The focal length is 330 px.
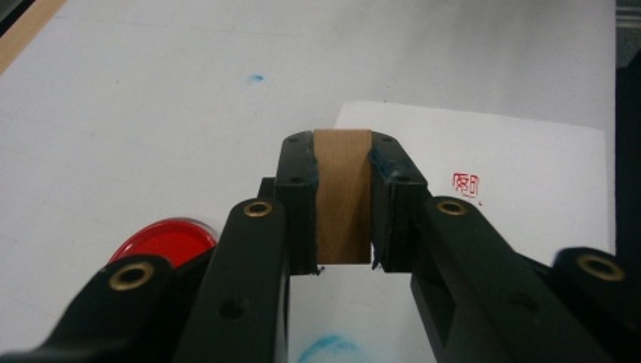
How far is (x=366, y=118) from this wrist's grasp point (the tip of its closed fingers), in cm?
11.4

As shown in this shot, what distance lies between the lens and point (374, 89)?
0.728 feet

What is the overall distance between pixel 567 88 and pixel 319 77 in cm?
15.5

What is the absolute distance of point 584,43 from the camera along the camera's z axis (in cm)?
20.6

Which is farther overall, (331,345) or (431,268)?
(331,345)

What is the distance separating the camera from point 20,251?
221mm

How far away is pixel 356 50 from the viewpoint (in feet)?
0.79

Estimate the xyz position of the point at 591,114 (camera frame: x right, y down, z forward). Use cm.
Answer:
(15.4, -3.8, 18.5)

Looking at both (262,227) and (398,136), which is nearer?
(262,227)

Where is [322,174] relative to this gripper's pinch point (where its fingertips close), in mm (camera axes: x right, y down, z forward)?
(-4, 3, -13)

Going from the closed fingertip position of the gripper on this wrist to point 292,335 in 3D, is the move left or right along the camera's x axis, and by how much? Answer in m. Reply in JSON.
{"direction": "left", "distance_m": 0.019}

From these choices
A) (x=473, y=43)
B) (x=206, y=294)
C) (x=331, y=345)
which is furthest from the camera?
(x=473, y=43)

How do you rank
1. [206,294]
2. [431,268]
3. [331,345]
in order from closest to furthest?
1. [206,294]
2. [431,268]
3. [331,345]

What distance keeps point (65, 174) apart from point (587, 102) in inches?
13.87

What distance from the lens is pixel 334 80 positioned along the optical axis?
232 mm

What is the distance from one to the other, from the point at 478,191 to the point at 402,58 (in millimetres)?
109

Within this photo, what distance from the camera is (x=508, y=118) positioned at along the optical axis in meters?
0.19

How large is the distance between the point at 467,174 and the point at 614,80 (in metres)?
0.11

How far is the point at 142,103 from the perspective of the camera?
0.26 metres

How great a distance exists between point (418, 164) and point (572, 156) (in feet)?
0.27

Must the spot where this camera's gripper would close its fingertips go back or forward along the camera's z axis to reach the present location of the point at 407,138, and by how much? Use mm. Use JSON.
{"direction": "forward", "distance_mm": 93}

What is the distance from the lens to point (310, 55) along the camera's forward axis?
0.814ft

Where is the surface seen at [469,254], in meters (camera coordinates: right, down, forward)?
(0.028, 0.014, 0.061)

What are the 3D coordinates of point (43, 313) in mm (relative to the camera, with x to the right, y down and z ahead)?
(-168, 80, 197)

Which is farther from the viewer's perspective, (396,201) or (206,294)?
(396,201)

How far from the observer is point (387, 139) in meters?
0.10

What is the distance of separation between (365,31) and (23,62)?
0.33 m
